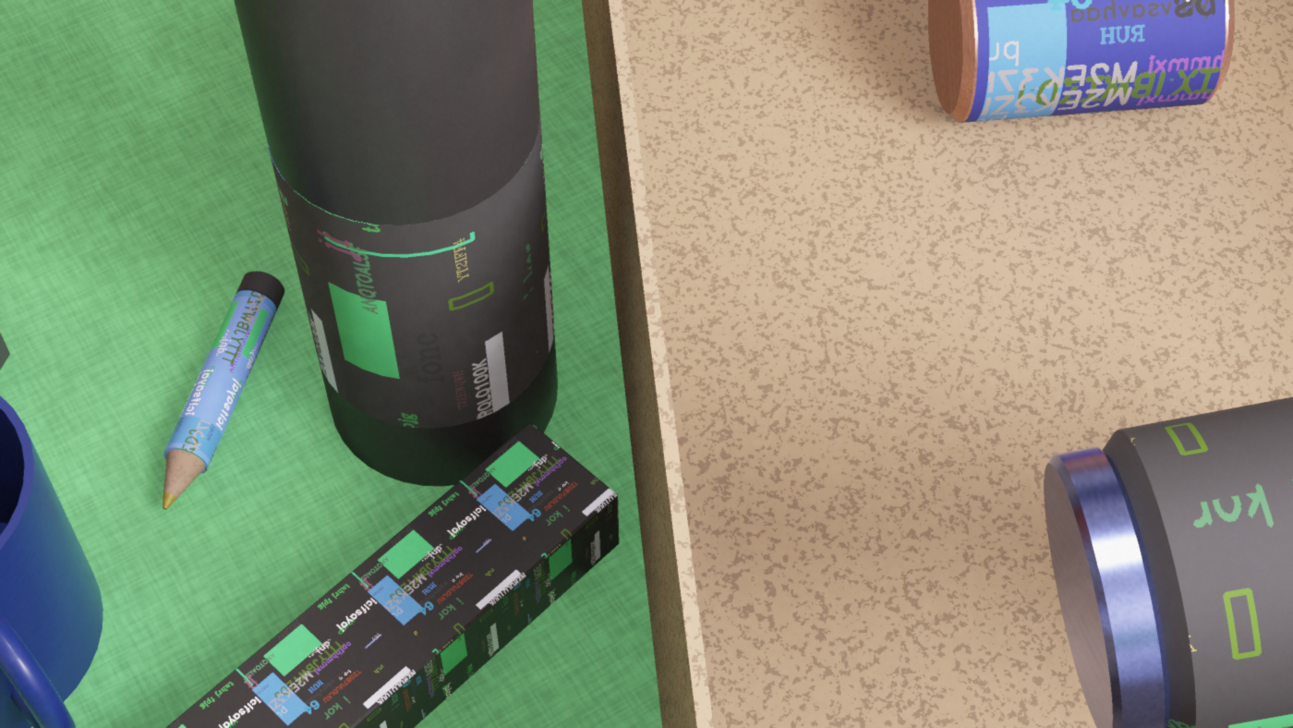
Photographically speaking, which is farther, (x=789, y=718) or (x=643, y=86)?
(x=643, y=86)

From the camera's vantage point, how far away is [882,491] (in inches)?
29.31

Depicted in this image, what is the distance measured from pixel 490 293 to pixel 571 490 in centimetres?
8.3

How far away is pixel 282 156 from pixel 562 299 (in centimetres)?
19.9

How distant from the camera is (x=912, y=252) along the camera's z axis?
809mm

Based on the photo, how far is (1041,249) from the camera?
809mm

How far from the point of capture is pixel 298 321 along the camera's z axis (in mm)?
793

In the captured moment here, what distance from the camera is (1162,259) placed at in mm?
807

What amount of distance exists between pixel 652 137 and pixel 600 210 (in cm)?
4.3

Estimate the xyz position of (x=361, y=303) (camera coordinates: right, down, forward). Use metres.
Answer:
(-0.094, -0.020, 0.660)

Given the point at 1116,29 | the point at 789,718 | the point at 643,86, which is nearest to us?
the point at 789,718

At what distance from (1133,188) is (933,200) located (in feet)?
0.273

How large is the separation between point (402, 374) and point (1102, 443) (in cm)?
26.5

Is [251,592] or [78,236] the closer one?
[251,592]

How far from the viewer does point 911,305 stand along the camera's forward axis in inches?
31.24

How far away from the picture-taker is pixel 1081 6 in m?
0.793

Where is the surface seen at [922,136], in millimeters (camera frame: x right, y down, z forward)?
(116, -96, 844)

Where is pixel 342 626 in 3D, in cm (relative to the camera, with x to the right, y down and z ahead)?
(-10.2, 8.8, 67.6)

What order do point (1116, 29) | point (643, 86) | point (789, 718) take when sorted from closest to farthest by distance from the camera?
point (789, 718), point (1116, 29), point (643, 86)

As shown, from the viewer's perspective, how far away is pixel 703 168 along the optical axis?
0.834m

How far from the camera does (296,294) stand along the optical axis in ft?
2.627

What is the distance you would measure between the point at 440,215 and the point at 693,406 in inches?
6.96

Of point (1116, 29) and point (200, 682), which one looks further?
point (1116, 29)
